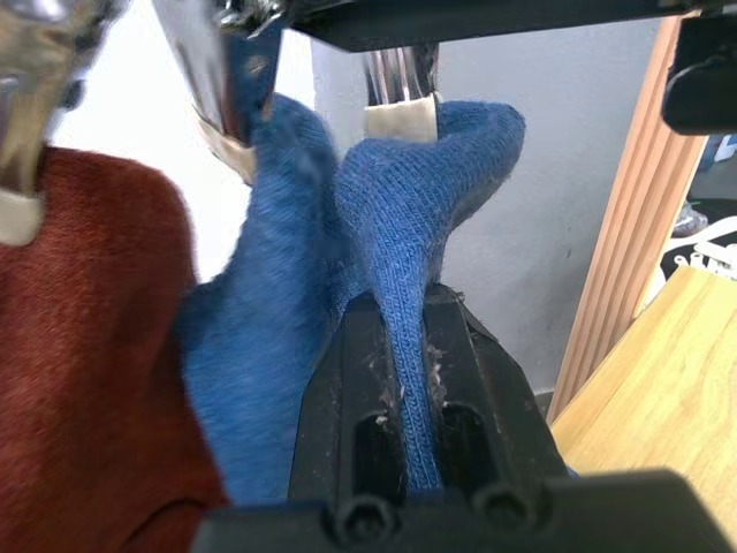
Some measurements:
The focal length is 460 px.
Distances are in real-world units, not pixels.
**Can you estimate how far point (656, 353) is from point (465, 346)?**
Approximately 266 millimetres

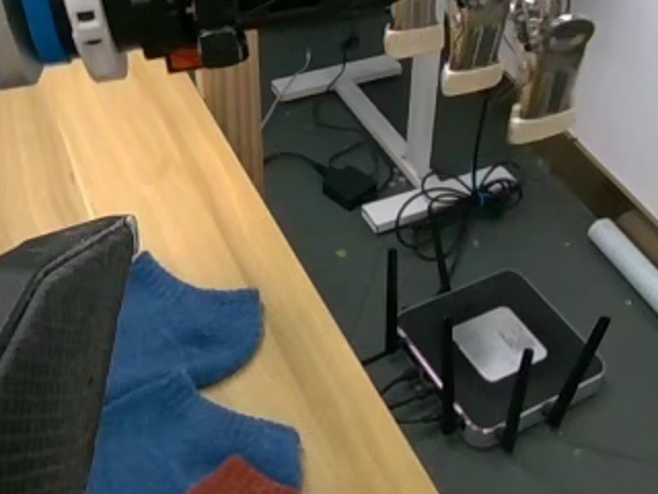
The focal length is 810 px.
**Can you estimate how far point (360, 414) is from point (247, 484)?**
Approximately 65 millimetres

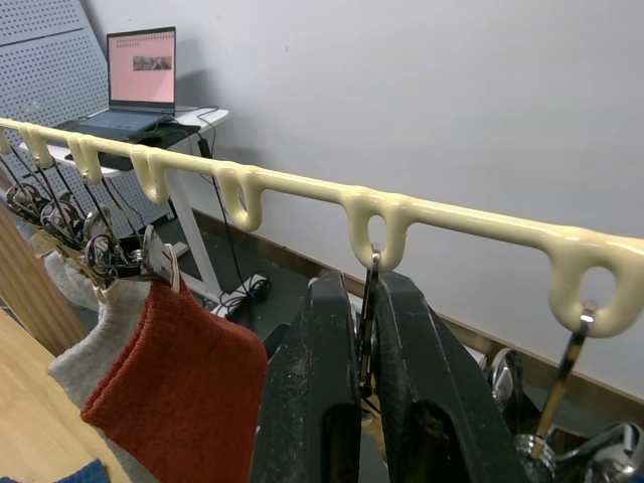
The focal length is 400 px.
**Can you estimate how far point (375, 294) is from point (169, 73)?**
Approximately 1218 millimetres

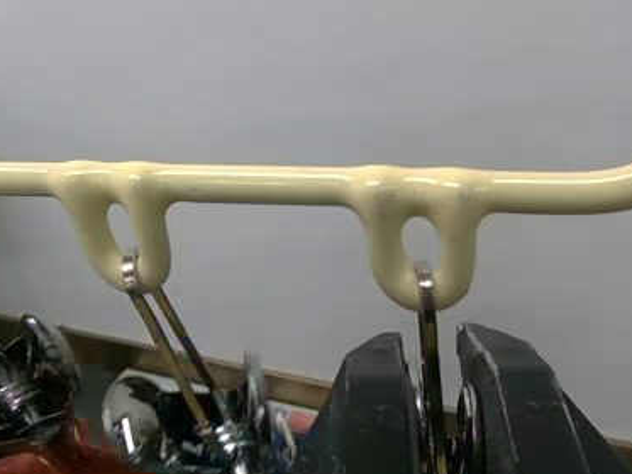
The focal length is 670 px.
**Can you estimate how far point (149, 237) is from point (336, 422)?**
Approximately 68 millimetres

